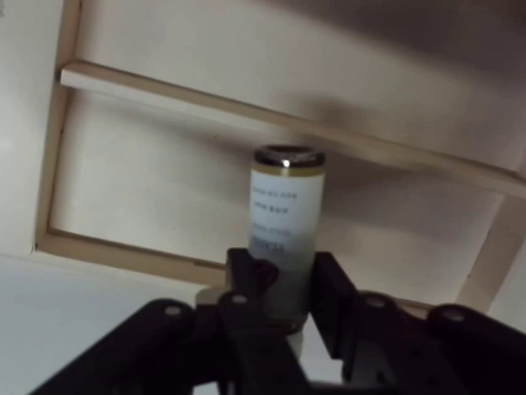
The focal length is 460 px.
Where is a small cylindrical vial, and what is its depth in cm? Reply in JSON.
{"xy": [284, 202], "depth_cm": 15.3}
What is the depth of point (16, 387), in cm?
28.3
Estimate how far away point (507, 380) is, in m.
0.104
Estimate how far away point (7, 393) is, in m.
0.284
